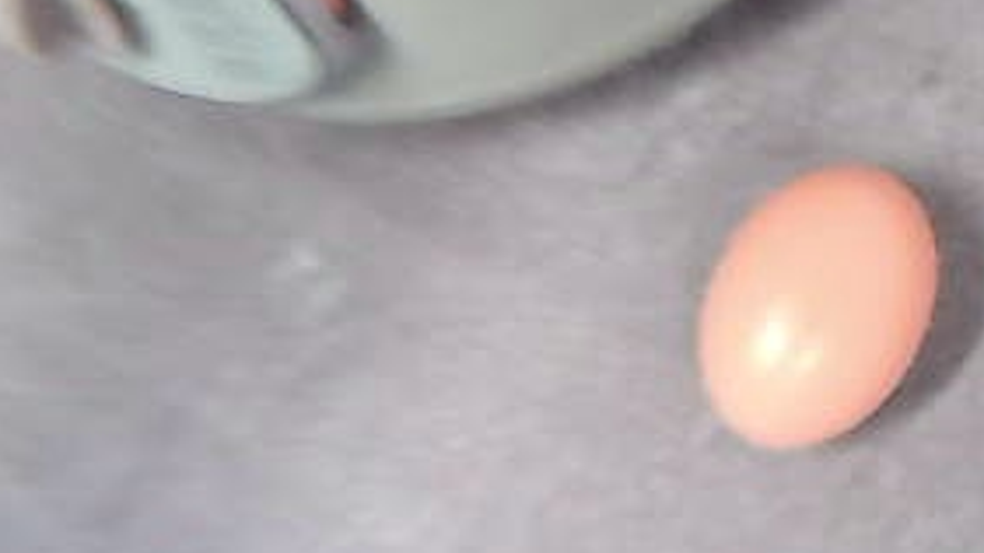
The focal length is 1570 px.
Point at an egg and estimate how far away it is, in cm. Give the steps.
Pixel: (824, 281)
Opposite edges: (750, 442), (885, 173)
Size in pixels = √((885 − 750)² + (442 − 173)²) = 301 px
Actual size ≈ 5.9 cm
Distance from the camera = focal length × actual size / size in pixels = 1570 × 5.9 / 301 = 30.8 cm
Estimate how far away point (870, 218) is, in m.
0.305
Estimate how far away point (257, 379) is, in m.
0.379
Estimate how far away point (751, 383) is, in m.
0.309
